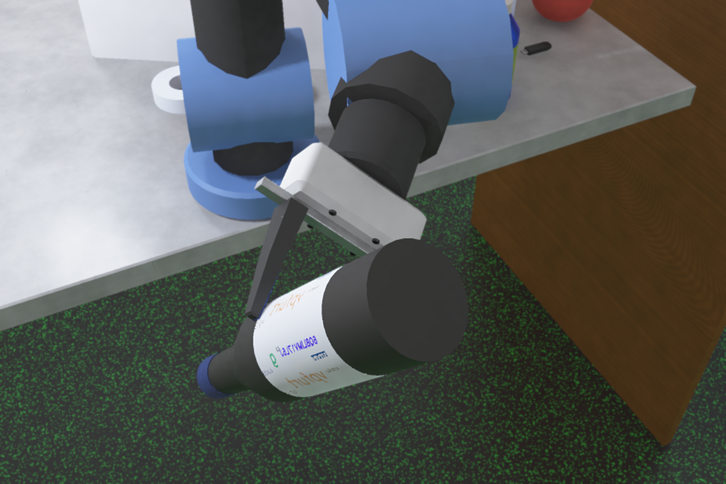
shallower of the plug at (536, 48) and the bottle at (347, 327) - The bottle.
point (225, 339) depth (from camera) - 1922 mm.
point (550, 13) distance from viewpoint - 1079 mm.
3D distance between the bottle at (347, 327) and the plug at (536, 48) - 742 mm.
